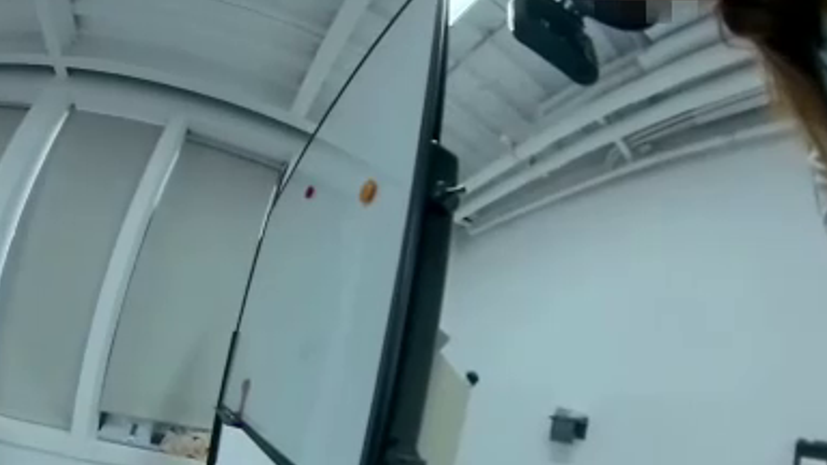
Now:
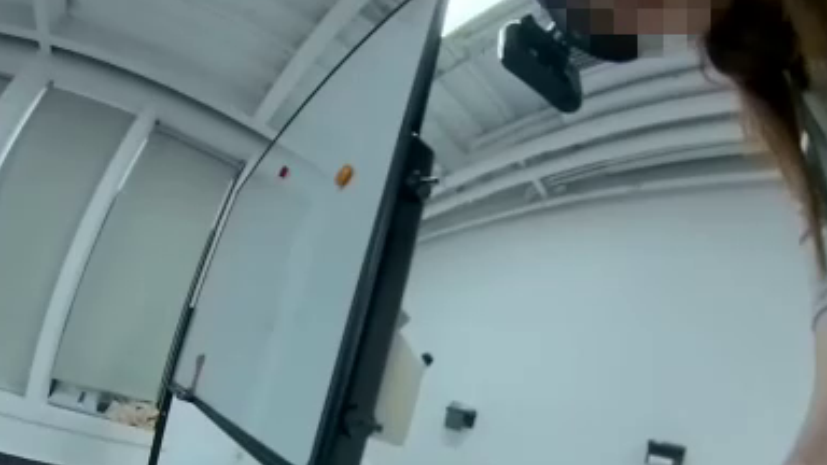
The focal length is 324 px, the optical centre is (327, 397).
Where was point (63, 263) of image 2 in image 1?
[102, 288]
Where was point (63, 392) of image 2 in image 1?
[113, 425]
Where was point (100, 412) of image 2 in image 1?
[154, 444]
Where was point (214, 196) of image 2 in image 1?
[258, 203]
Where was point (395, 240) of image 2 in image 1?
moved
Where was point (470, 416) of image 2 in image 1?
[581, 425]
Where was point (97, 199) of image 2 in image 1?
[133, 216]
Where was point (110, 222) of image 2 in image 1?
[150, 241]
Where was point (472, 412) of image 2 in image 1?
[583, 419]
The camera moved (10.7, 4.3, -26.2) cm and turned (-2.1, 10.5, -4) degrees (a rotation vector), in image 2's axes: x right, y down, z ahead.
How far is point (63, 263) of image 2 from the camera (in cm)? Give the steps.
Match in image 1: (102, 288)
Lens distortion: too large to triangulate
Depth by eye ≈ 149.3 cm
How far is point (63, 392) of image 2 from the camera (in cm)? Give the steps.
Match in image 1: (113, 425)
Lens distortion: too large to triangulate
Depth by eye ≈ 167.6 cm
